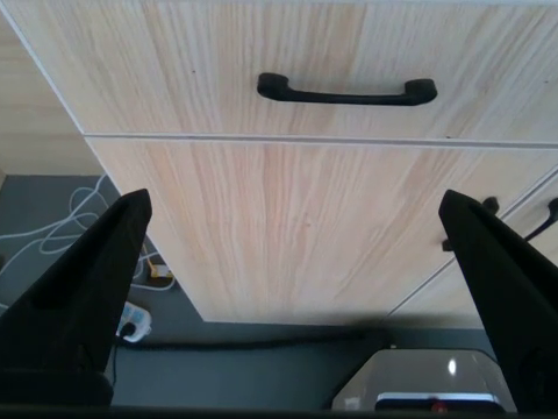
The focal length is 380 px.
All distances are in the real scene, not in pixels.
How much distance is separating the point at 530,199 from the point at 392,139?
0.665 feet

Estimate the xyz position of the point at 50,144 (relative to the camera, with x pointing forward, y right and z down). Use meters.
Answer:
(1.018, -0.614, -0.174)

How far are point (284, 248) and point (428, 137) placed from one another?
26.4 cm

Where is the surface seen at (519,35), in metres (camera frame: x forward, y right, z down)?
(0.248, 0.153, -0.111)

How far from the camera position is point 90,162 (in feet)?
3.57

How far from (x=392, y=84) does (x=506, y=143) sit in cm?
13.5

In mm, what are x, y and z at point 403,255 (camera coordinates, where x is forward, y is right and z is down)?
(557, 181, 66)

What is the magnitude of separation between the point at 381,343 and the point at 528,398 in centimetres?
95.6

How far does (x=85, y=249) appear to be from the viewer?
9.7 centimetres

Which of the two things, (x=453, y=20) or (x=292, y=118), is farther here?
(x=292, y=118)

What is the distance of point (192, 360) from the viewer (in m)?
0.93

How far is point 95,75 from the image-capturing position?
27.6cm

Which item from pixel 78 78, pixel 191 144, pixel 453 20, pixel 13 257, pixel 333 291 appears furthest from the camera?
pixel 13 257

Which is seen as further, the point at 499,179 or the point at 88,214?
the point at 88,214

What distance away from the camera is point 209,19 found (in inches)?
9.26

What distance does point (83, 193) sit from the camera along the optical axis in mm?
1103

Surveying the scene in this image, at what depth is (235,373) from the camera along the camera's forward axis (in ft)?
3.03

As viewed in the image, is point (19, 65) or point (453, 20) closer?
point (453, 20)

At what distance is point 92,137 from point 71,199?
2.849 feet

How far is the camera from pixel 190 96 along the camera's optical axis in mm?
295

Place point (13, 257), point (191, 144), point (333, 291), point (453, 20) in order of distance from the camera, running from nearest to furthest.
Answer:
point (453, 20) → point (191, 144) → point (333, 291) → point (13, 257)

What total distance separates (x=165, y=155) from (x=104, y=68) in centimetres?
10.4

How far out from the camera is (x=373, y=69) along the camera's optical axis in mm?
271
